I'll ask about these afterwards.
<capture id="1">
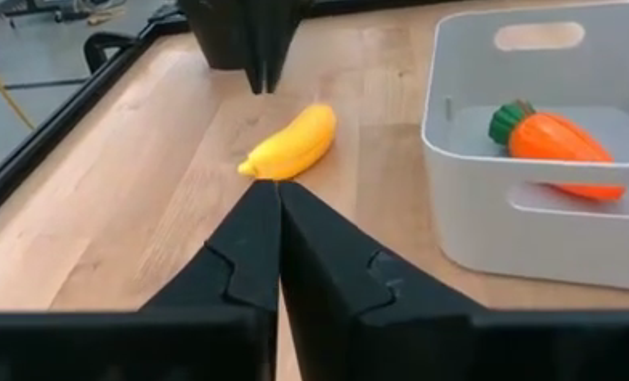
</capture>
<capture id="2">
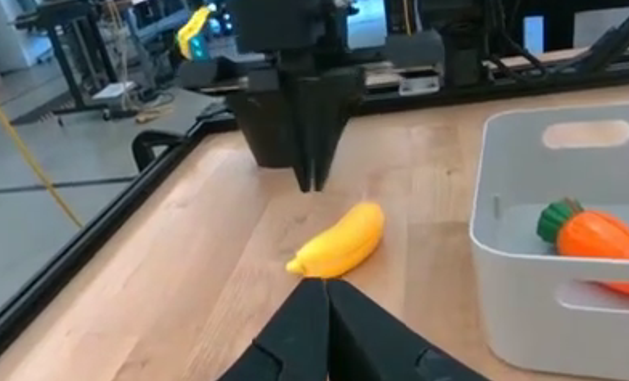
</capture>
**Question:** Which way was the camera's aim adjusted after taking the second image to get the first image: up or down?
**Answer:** Down

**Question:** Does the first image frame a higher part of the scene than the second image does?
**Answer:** No

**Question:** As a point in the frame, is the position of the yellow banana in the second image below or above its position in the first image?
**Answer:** Below

